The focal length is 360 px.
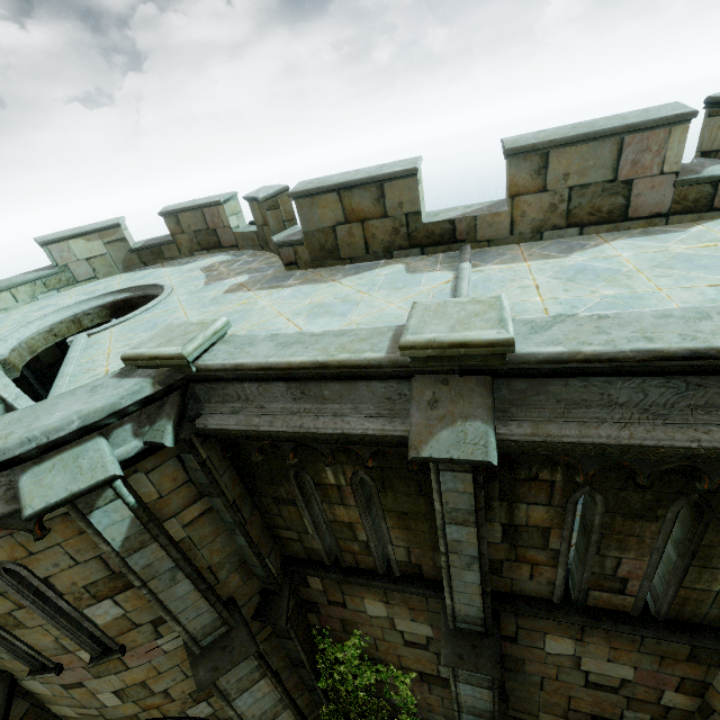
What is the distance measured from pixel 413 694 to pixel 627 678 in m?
3.98

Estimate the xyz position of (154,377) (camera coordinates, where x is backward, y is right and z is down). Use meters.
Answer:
(-4.19, -2.39, 0.20)

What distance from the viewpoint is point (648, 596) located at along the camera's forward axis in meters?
5.07

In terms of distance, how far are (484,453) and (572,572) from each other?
12.2 feet

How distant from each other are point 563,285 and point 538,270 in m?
0.63

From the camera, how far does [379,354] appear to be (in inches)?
139

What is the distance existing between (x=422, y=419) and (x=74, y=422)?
3.63 m

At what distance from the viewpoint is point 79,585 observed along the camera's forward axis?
5.00 meters

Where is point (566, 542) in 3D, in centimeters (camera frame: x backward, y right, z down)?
(-456, 261, 231)

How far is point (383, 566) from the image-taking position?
613 centimetres

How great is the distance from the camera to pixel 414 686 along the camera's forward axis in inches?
304

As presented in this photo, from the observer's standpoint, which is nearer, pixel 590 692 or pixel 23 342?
pixel 590 692

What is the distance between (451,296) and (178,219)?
9744 millimetres

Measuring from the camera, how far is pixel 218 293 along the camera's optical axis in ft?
23.7

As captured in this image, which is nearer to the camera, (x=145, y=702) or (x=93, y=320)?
(x=145, y=702)

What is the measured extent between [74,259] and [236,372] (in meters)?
10.2

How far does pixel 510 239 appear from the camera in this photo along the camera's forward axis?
6.11 metres

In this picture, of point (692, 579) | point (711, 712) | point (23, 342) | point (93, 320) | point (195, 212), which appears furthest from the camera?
point (195, 212)

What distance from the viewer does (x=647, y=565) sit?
444 cm

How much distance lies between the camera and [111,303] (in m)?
9.27

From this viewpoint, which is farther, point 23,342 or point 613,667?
point 23,342

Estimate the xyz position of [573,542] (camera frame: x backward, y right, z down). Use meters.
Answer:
(-6.11, 3.62, 3.10)

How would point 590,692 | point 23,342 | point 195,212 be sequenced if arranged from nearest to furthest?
point 590,692
point 23,342
point 195,212
